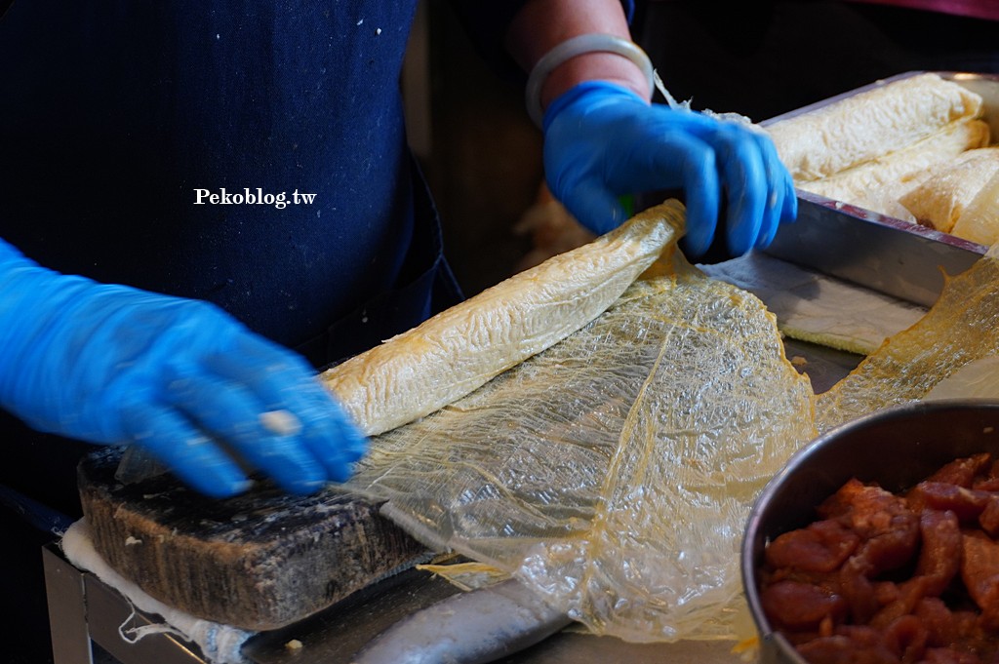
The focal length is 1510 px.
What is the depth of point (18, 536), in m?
0.887
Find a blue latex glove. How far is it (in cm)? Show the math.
Location: (662, 159)
Edge pixels: (544, 131), (796, 205)
Apparent size = √((796 − 544)² + (205 − 131)²) = 263 px
True size ≈ 15.4 cm
Distance = focal length × true size / apparent size = 1510 × 15.4 / 263 = 88.4 cm
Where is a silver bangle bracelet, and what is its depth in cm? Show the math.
Location: (575, 51)
Edge pixels: (528, 84), (634, 43)
Apparent size = √((634 − 528)² + (84 − 43)²) = 114 px
True size ≈ 7.5 cm
Distance = focal length × true size / apparent size = 1510 × 7.5 / 114 = 99.3 cm
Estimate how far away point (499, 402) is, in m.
0.770
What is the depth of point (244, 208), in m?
0.844
